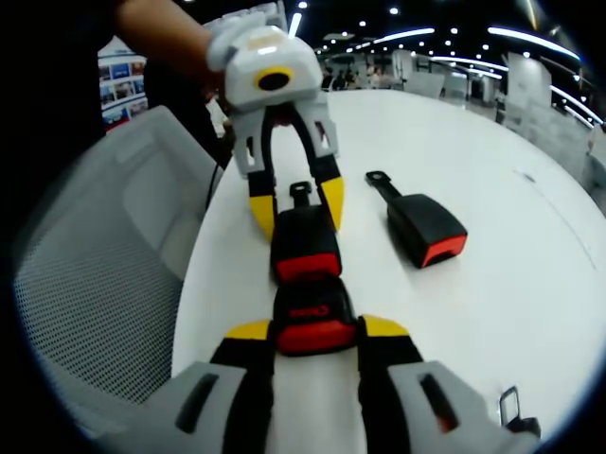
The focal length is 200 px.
Input: The spot at (409, 158) from the spot at (184, 154), distance, in m? Reply in plain English.
Output: Looks like 0.393 m.
Input: I'd like the distance from the camera to the spot at (409, 158). Measure in m. Reply in plain English.
Output: 0.287 m from the camera.
Input: For the spot at (223, 333) and the spot at (375, 73), whose distance to the camera is larger? Reply in plain English.
Output: The spot at (375, 73) is more distant.
Input: The spot at (340, 323): more than 0.048 m from the lens or not?
Output: Yes
Input: am i right that the spot at (316, 319) is further from camera than the spot at (278, 173)
Output: No
Input: how far away is the spot at (223, 333) from the spot at (375, 73)
Measure in m. Reply in plain English.
Output: Around 5.924 m.
Input: How distant is the spot at (340, 323) from the spot at (316, 319), in m? Reply in plain English.
Output: That's roughly 0.013 m.
